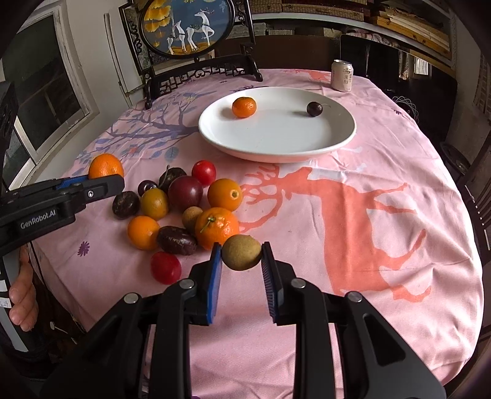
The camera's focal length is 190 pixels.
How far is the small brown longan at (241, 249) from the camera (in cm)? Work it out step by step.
Actual size ≈ 2.3 cm
Opposite edges: (241, 234), (241, 271)
Size in pixels = 271 − 234 = 37 px
Distance from the camera = focal length × actual size ÷ size in pixels = 190 × 2.3 ÷ 37 = 11.8 cm
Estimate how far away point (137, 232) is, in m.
0.169
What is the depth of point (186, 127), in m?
0.347
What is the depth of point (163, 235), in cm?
15.7
